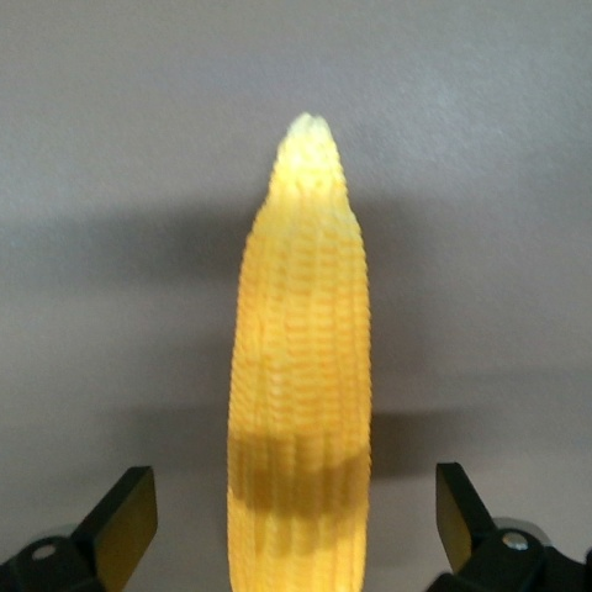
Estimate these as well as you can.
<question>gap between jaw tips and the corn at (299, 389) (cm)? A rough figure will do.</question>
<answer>About 4cm.</answer>
